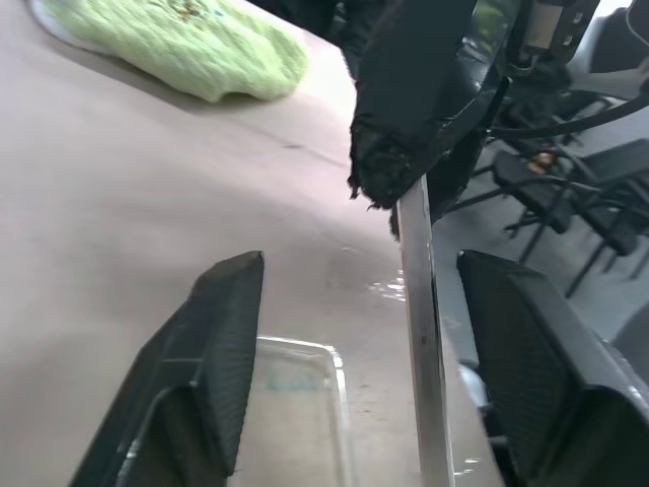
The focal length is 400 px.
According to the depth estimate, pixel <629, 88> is 24.9 centimetres from the camera.
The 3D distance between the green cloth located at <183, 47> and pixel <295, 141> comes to 11.0 centimetres.
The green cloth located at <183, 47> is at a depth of 29.0 centimetres.
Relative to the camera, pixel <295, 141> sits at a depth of 34.4 centimetres.
